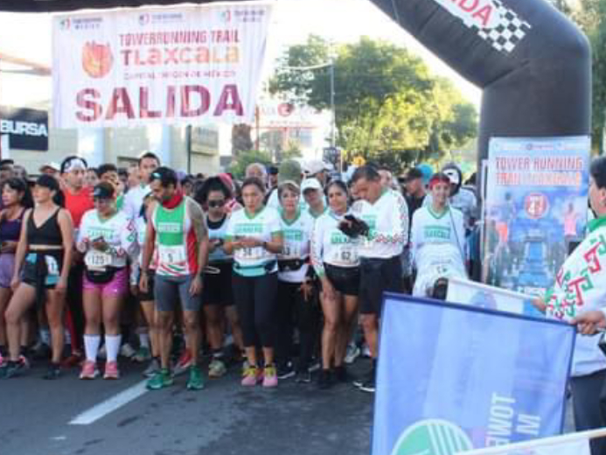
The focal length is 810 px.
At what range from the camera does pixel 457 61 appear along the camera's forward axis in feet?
21.4

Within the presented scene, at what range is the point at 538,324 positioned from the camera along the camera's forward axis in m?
2.89

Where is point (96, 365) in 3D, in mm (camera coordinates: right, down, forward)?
(-1909, 1282, 7719)

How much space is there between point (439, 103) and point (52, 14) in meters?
54.5

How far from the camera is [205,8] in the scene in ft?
24.9

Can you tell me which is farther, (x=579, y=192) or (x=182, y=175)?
(x=182, y=175)

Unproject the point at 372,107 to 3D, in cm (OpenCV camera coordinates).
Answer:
(454, -787, 5293)

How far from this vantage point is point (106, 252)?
7.28 m

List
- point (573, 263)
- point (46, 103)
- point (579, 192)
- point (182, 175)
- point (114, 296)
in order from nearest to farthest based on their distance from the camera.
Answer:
point (573, 263)
point (579, 192)
point (114, 296)
point (182, 175)
point (46, 103)

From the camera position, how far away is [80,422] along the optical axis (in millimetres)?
5992

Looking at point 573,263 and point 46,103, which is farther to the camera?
point 46,103

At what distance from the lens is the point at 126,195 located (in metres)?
8.88

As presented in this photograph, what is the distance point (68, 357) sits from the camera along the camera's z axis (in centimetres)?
803

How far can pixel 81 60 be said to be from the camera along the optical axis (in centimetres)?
804

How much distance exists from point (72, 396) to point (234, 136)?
66.3 m

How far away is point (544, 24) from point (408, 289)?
9.26ft

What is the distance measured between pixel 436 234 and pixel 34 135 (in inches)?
985

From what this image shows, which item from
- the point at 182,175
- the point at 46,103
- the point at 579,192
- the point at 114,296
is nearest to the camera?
the point at 579,192

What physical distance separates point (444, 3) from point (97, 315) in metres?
4.07

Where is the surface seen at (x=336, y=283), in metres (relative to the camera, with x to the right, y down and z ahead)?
(0.29, 0.48, 6.96)

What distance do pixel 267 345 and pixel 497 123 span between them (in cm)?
269

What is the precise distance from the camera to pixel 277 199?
8702 millimetres

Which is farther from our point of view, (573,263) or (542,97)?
(542,97)
